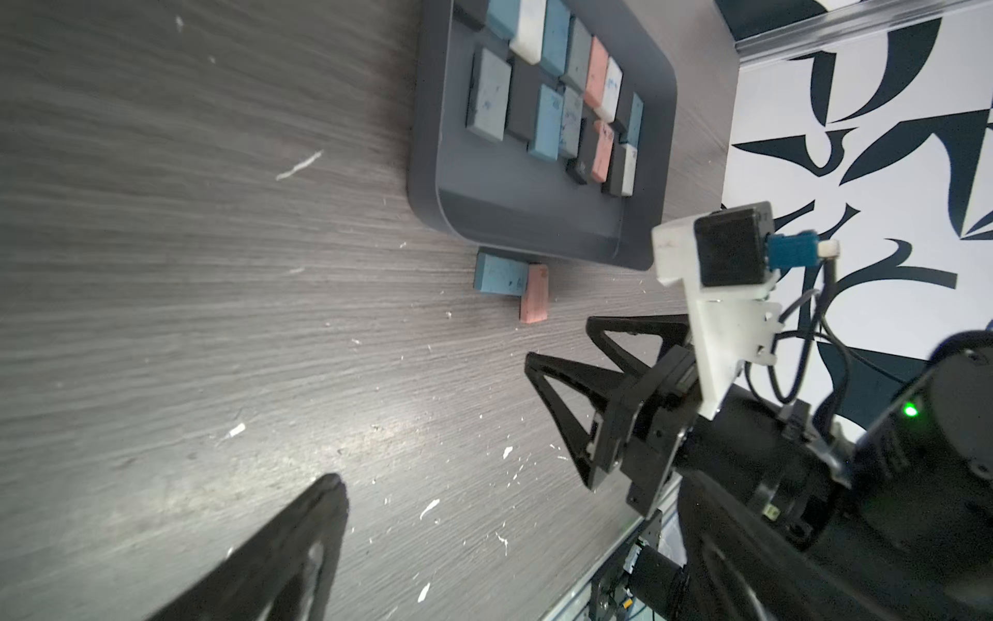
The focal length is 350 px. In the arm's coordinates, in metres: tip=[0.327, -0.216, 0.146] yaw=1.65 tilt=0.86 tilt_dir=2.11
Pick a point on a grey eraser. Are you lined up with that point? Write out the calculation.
Grey eraser: at (491, 72)
Spot straight below the gripper: (331, 379)
Gap right in the picture ≈ 0.103 m
Gap up in the picture ≈ 0.169 m
Picture right, in the arm's axes = (cos(yaw), sin(yaw)) = (cos(1.65), sin(1.65)) = (-0.079, 0.997)
Picture up, in the arm's axes = (-sin(yaw), cos(yaw)) = (-0.997, -0.079)
Move = gap right × picture right + gap up × picture up = 0.103 × (-0.079, 0.997) + 0.169 × (-0.997, -0.079) = (-0.177, 0.089) m
Goal = tip + move = (0.327, -0.216) + (-0.177, 0.089) = (0.150, -0.127) m
Distance to move = √((-0.177)² + 0.089²) = 0.198 m
Lined up (within 0.02 m)? 0.198 ≥ 0.02, so no
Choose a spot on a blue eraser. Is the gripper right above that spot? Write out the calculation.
Blue eraser: at (501, 275)
Spot straight below the gripper: (331, 379)
Gap right in the picture ≈ 0.114 m
Gap up in the picture ≈ 0.046 m
Picture right, in the arm's axes = (cos(yaw), sin(yaw)) = (cos(1.65), sin(1.65)) = (-0.079, 0.997)
Picture up, in the arm's axes = (-sin(yaw), cos(yaw)) = (-0.997, -0.079)
Move = gap right × picture right + gap up × picture up = 0.114 × (-0.079, 0.997) + 0.046 × (-0.997, -0.079) = (-0.055, 0.110) m
Goal = tip + move = (0.327, -0.216) + (-0.055, 0.110) = (0.272, -0.106) m
Distance to move = √((-0.055)² + 0.110²) = 0.123 m
Lined up (within 0.02 m)? 0.123 ≥ 0.02, so no
